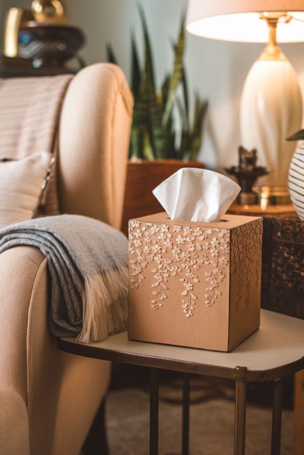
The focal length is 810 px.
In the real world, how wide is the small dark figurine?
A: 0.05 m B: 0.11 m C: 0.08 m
C: 0.08 m
